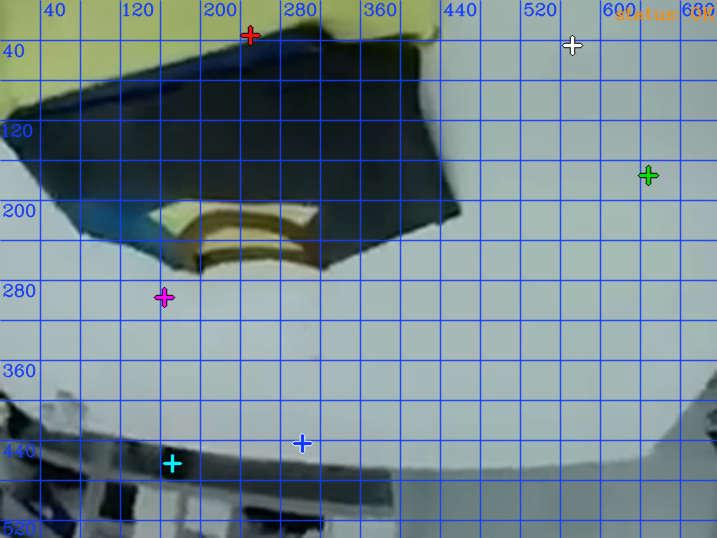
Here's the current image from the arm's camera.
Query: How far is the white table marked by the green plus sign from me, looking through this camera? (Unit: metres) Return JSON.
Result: {"estimate_m": 0.342}
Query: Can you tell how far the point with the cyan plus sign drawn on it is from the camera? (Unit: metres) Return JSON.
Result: {"estimate_m": 2.932}
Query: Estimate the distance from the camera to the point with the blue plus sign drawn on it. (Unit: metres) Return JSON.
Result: {"estimate_m": 0.985}
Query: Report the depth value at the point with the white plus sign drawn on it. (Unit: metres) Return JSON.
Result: {"estimate_m": 0.269}
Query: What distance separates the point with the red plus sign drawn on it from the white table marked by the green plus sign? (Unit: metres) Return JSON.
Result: {"estimate_m": 0.278}
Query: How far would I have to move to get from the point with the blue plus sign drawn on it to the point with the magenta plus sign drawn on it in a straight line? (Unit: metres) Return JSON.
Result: {"estimate_m": 0.518}
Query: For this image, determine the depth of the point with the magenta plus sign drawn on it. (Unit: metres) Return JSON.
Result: {"estimate_m": 0.569}
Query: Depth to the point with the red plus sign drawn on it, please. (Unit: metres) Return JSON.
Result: {"estimate_m": 0.287}
